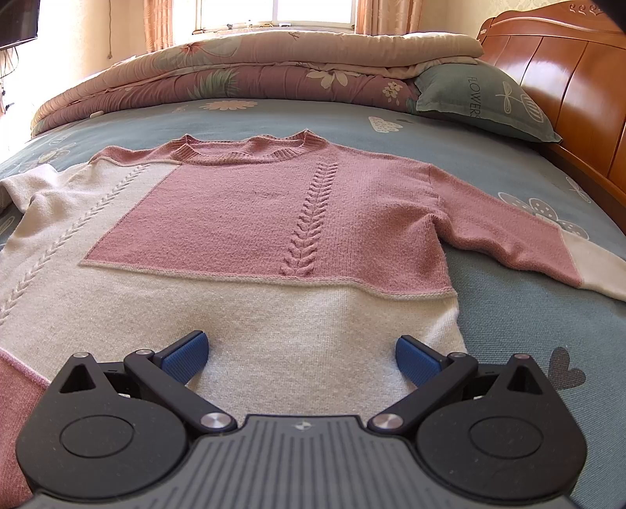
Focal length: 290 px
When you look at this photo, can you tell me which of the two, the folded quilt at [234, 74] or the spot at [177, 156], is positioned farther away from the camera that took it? the folded quilt at [234, 74]
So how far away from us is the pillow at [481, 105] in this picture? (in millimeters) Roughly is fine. 546 millimetres
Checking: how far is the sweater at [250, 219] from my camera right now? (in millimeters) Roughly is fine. 227 millimetres
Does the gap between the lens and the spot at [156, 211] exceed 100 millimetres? yes
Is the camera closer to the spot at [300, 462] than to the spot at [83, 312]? yes
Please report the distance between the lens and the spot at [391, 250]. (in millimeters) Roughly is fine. 201 millimetres
